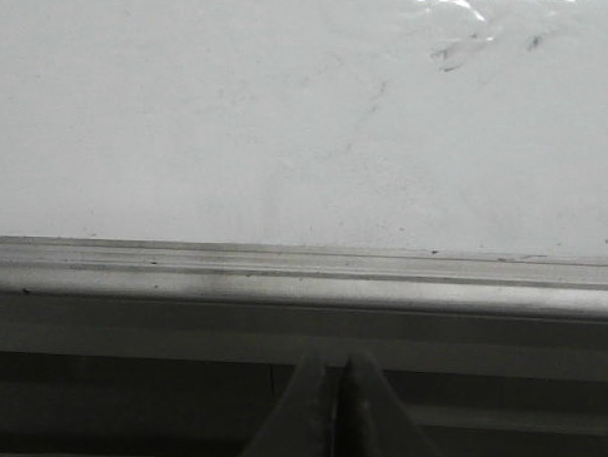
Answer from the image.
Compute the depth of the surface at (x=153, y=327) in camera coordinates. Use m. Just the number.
0.206
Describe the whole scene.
A glossy white surface with scuffs and dark specks fills the upper part of the view, bordered below by a horizontal silvery metal rail. Beneath the rail is a darker, shadowed area with more horizontal edges. The dark, blurry tips of what is probably the gripper show at the bottom centre.
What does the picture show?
It shows a scuffed, shiny white surface edged by a grey metal rail, with a dark area below it.
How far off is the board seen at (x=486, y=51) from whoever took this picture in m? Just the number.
0.210
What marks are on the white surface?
Dark scuffs and small specks
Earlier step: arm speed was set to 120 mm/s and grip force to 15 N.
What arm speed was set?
120 mm/s
